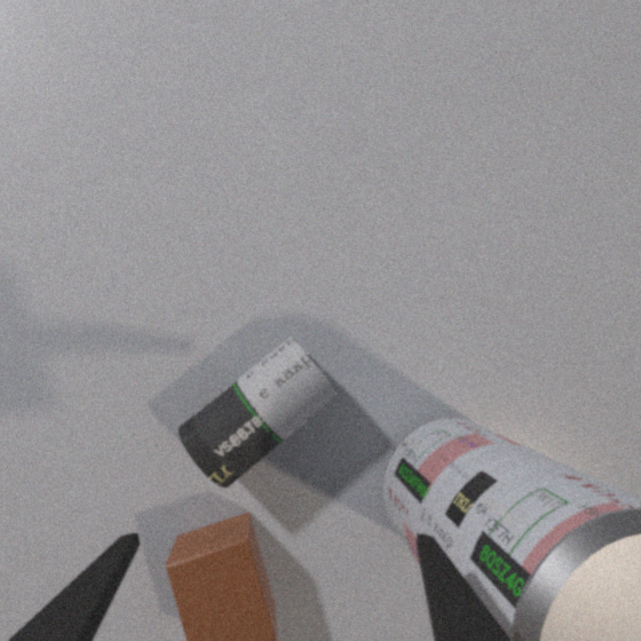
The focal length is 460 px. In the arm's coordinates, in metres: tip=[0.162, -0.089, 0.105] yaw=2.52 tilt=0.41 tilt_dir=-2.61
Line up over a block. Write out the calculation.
Block: at (222, 582)
Going straight down, the gripper lands at: (268, 441)
Offset right in the picture ≈ -0.019 m
Offset up in the picture ≈ -0.048 m
Picture right, in the arm's axes = (cos(yaw), sin(yaw)) = (cos(2.52), sin(2.52)) = (-0.813, 0.582)
Picture up, in the arm's axes = (-sin(yaw), cos(yaw)) = (-0.582, -0.813)
Move = offset right × picture right + offset up × picture up = -0.019 × (-0.813, 0.582) + (-0.048) × (-0.582, -0.813) = (0.043, 0.028) m
Goal = tip + move = (0.162, -0.089) + (0.043, 0.028) = (0.205, -0.061) m
Length of the move = √(0.043² + 0.028²) = 0.051 m
Lined up to begin with (within 0.02 m)? 0.051 ≥ 0.02, so no
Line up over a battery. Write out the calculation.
Battery: at (257, 413)
Going straight down, the gripper lands at: (268, 441)
Offset right in the picture ≈ -0.005 m
Offset up in the picture ≈ 0.020 m
Picture right, in the arm's axes = (cos(yaw), sin(yaw)) = (cos(2.52), sin(2.52)) = (-0.813, 0.582)
Picture up, in the arm's axes = (-sin(yaw), cos(yaw)) = (-0.582, -0.813)
Move = offset right × picture right + offset up × picture up = -0.005 × (-0.813, 0.582) + 0.020 × (-0.582, -0.813) = (-0.008, -0.019) m
Goal = tip + move = (0.162, -0.089) + (-0.008, -0.019) = (0.154, -0.108) m
Length of the move = √((-0.008)² + (-0.019)²) = 0.021 m
Lined up to begin with (within 0.02 m)? 0.021 ≥ 0.02, so no
